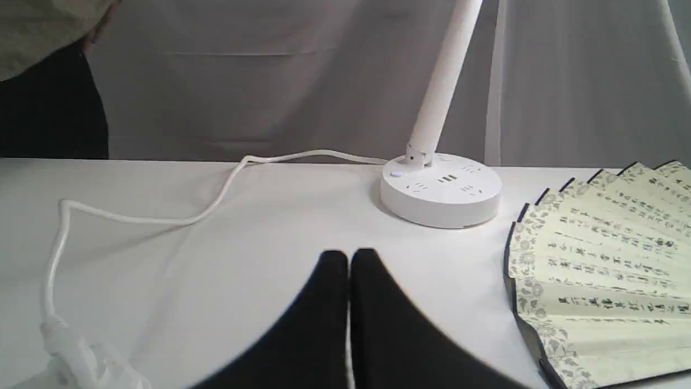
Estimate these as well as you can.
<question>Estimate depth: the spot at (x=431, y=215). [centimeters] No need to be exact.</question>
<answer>56 centimeters</answer>
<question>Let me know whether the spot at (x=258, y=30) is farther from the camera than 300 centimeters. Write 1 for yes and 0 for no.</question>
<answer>0</answer>
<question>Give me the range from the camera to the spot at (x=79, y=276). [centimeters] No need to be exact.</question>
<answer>47 centimeters</answer>
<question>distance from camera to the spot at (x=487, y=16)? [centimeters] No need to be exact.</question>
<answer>111 centimeters</answer>
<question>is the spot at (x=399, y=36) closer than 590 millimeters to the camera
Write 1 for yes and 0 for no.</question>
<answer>0</answer>
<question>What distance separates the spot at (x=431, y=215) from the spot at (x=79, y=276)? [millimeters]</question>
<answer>357 millimeters</answer>
